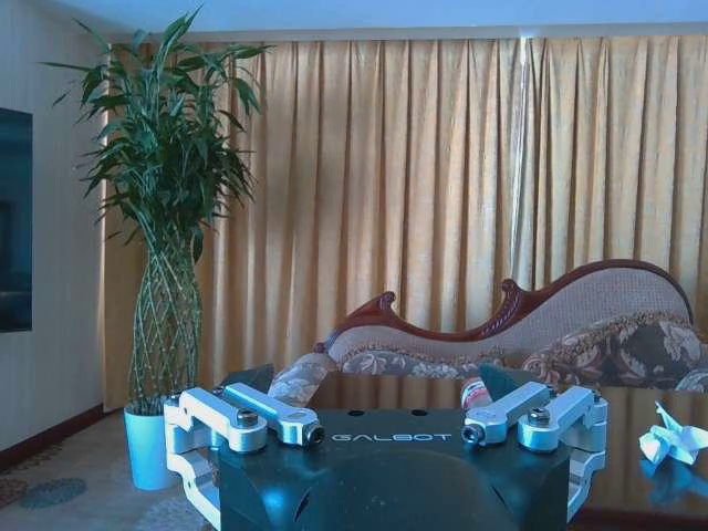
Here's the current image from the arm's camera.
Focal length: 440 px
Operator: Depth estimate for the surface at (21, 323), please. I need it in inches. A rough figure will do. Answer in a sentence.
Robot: The surface at (21, 323) has a depth from the camera of 73 in.
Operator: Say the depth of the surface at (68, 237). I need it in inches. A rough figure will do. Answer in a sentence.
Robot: In camera coordinates, the surface at (68, 237) has a depth of 95 in.
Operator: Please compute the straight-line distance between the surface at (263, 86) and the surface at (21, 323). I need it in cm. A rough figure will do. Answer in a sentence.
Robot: In the real scene, the surface at (263, 86) and the surface at (21, 323) are separated by 178 cm, point to point.
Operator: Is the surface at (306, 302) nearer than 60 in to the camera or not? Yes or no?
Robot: No.
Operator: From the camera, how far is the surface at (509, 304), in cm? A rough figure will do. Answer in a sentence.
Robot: From the viewpoint of this photo, the surface at (509, 304) is 202 cm away.
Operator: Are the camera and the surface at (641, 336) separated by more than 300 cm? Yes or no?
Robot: No.
